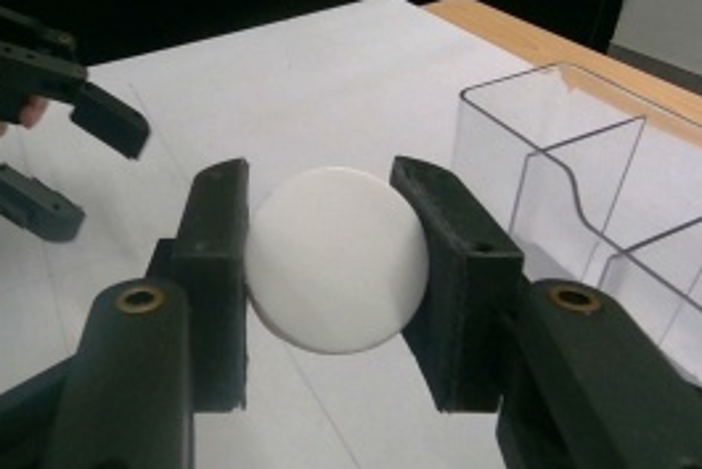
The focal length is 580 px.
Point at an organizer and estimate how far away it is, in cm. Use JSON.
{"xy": [647, 210], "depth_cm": 23.8}
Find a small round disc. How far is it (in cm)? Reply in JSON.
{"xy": [337, 266], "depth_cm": 8.5}
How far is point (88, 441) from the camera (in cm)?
4.9
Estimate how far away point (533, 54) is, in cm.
52.4
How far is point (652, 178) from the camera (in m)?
0.232
